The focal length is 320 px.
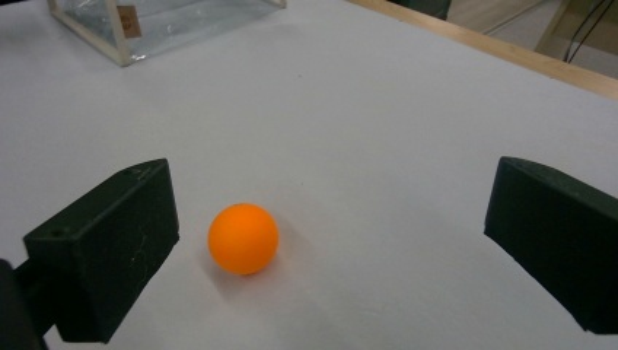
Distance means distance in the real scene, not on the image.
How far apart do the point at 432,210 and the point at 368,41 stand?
25.5 centimetres

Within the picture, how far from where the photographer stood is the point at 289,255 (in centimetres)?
19.6

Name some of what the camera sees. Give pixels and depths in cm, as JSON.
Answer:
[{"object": "ball", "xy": [244, 238], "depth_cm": 16.9}]

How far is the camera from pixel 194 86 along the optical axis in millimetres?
322

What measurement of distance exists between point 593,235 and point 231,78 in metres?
0.325

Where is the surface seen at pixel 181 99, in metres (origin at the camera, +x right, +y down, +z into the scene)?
(-0.123, -0.073, 0.306)

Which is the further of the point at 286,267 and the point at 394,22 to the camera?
the point at 394,22

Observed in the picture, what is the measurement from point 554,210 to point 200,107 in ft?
0.938

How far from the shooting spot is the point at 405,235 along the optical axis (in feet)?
0.679

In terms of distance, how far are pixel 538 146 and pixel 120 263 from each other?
30.8cm

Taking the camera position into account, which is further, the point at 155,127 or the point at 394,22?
the point at 394,22

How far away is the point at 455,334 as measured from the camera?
0.165 m

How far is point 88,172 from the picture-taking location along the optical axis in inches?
9.49

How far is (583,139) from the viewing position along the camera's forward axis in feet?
0.880

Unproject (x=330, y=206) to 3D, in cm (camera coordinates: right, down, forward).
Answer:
(1.5, 2.2, 22.2)

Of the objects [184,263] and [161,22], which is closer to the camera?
[184,263]

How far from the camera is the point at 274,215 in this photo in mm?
217

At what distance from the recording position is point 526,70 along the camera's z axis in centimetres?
34.5
